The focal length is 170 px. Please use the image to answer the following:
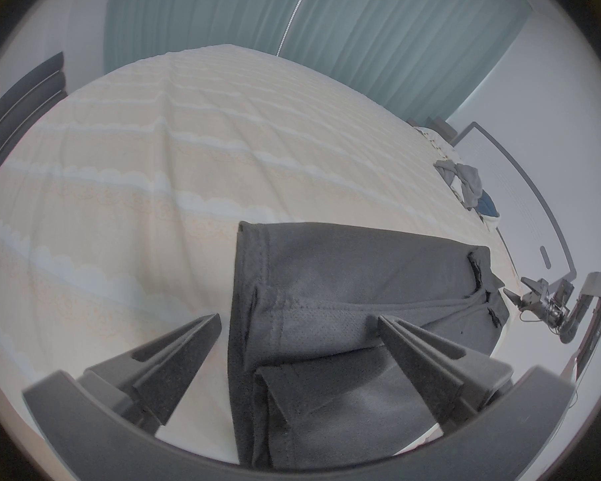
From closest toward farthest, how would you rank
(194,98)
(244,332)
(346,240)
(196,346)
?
(196,346)
(244,332)
(346,240)
(194,98)

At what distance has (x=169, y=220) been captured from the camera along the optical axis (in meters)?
0.09

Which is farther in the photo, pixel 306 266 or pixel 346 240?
pixel 346 240

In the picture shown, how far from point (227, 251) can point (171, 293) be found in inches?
1.62

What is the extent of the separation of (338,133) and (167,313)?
33.0cm

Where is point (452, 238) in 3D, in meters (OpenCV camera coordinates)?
(0.305, -0.003, 0.279)

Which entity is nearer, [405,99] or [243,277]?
[243,277]

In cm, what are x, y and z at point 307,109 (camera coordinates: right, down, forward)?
(1.4, -25.2, 27.9)

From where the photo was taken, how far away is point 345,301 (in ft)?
0.39

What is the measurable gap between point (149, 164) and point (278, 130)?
0.15 meters

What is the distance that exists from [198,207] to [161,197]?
3.0 cm

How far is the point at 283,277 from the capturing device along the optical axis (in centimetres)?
10.6

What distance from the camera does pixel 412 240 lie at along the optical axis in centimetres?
18.2

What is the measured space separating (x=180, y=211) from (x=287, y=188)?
8.9 centimetres

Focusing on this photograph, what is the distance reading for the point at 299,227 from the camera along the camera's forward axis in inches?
4.91

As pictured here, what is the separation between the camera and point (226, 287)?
92mm

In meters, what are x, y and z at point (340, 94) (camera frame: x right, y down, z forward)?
(0.156, -0.558, 0.525)

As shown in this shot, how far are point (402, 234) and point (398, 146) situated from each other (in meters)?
0.39

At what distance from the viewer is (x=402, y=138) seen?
542mm

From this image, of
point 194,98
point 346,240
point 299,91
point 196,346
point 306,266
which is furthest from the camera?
point 299,91

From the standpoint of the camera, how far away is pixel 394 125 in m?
0.64

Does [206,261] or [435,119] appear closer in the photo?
[206,261]

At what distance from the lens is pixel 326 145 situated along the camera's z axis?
0.739 feet
